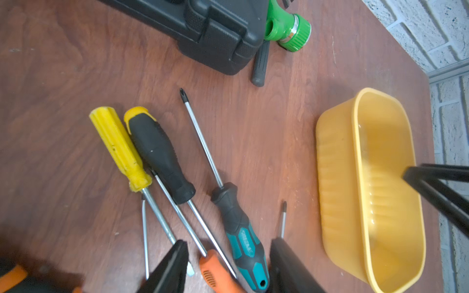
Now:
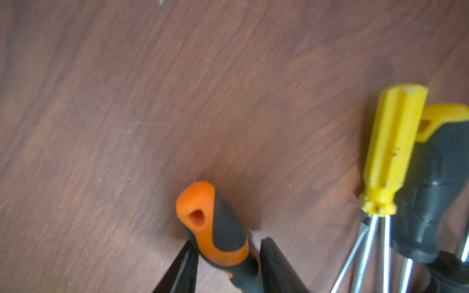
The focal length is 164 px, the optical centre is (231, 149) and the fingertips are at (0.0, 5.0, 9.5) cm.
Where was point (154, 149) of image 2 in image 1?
out of view
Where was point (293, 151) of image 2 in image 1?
[53, 181]
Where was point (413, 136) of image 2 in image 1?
[120, 134]
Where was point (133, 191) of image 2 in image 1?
out of view
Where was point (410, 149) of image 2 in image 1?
[124, 141]
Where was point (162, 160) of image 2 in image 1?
out of view
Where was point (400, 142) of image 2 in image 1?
[111, 141]
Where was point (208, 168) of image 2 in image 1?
out of view
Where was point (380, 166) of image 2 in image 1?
[116, 159]
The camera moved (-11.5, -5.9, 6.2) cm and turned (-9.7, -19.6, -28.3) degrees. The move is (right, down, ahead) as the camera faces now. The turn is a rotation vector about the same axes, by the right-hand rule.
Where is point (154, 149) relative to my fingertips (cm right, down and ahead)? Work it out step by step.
Match in image 1: out of view, so can't triangulate
Depth ≈ 9.2 cm
Right of the camera = (x − centre x) × depth / focal length = (154 − 231) × 9.2 / 164 = -4.3 cm
Down from the camera = (y − centre y) × depth / focal length = (149 − 149) × 9.2 / 164 = 0.0 cm
Offset = (right, down, depth) − fingertips = (-4.3, 0.0, 9.2) − (0.0, 5.0, 9.5) = (-4.3, -5.0, -0.3) cm
Between the fingers? no
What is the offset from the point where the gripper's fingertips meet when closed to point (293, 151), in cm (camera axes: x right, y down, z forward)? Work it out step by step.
Match in image 1: (53, 181)
Lens distortion: small
With the camera's turn undone = (53, 181) rotated by (9.7, 19.6, 28.3) degrees = (152, 93)
Shift in x = 152 − 293 = -141 px
Pixels from centre = 152 − 231 = -79 px
Depth = (focal length × move right − pixels from centre × move ahead) / shift = (164 × (-11.5) − (-79) × 6.2) / (-141) = (-1886 − (-489.8)) / (-141) = -1396.2 / (-141) = 9.9 cm
Right of the camera = (x − centre x) × depth / focal length = (293 − 231) × 9.9 / 164 = 3.7 cm
Down from the camera = (y − centre y) × depth / focal length = (151 − 149) × 9.9 / 164 = 0.1 cm
Offset = (right, down, depth) − fingertips = (3.7, 0.1, 9.9) − (0.0, 5.0, 9.5) = (3.7, -4.9, 0.4) cm
Between the fingers? no
